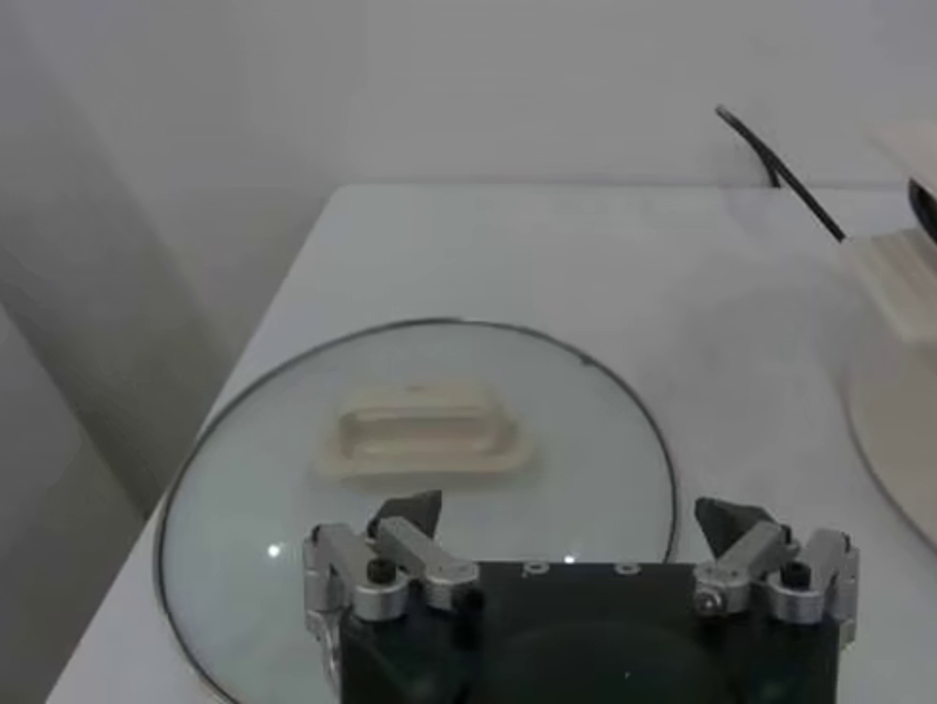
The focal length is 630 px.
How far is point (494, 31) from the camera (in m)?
0.554
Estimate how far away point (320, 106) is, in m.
0.593
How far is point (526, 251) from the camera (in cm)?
55.4
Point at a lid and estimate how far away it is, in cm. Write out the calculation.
Position in the image: (574, 504)
Endpoints: (157, 593), (633, 393)
Span in the image = √((633 − 157)² + (593 − 393)²) = 516 px
Physical span ≈ 28.7 cm
Depth = focal length × physical span ÷ span in the image = 630 × 28.7 ÷ 516 = 35.0 cm
